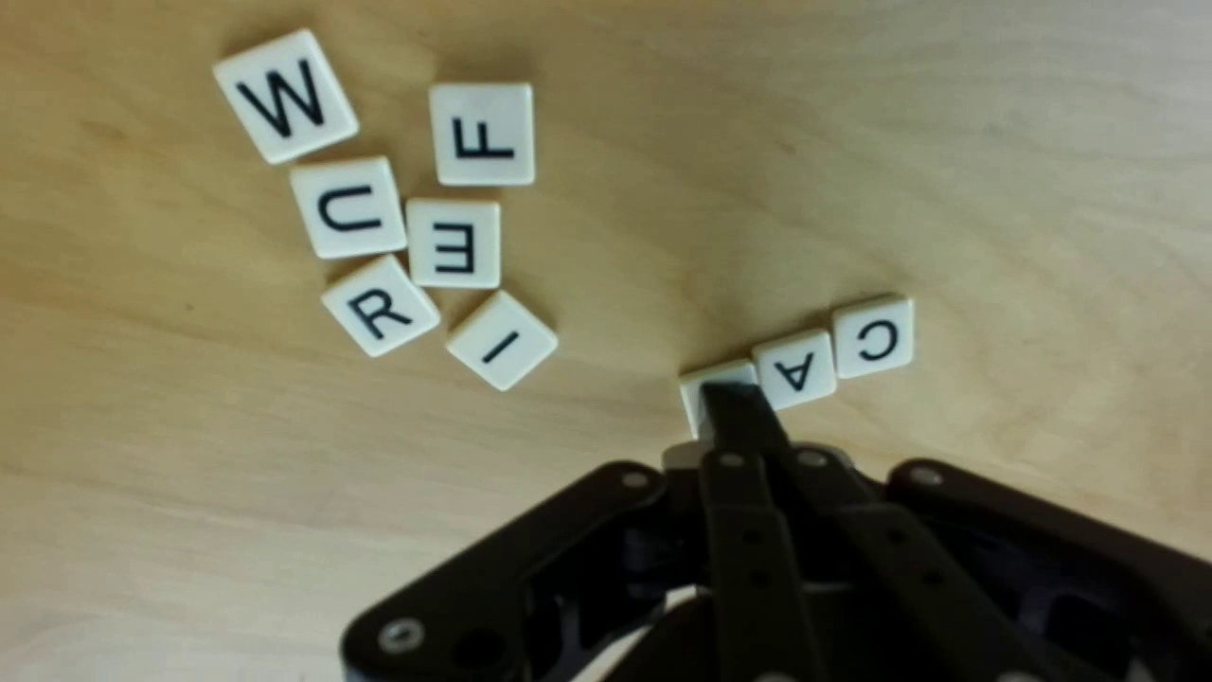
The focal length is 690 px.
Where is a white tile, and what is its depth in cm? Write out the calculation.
Pixel: (279, 83)
Edges: (240, 121), (334, 74)
Apparent span = sqrt((334 - 240)^2 + (121 - 74)^2) = 105 px
Actual span: about 1.9 cm
Depth = focal length * actual span / apparent span = 690 * 1.9 / 105 = 12.5 cm
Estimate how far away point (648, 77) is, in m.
0.132
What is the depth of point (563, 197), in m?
0.143
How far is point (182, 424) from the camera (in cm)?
16.4
